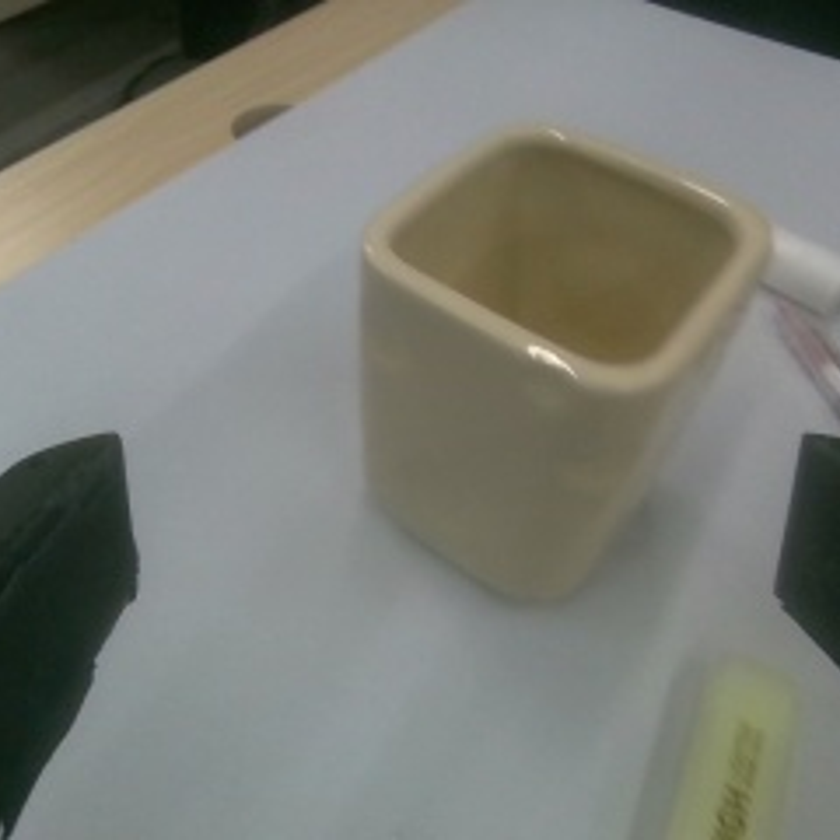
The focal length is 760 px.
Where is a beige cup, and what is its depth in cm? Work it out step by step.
Location: (561, 264)
Edge pixels: (420, 539), (614, 150)
Apparent span = √((614 - 420)² + (539 - 150)²) = 435 px
Physical span ≈ 12.3 cm
Distance from the camera = focal length · physical span / apparent span = 760 · 12.3 / 435 = 21.5 cm
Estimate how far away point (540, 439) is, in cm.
16.5
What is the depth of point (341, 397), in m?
0.28
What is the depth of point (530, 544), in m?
0.20
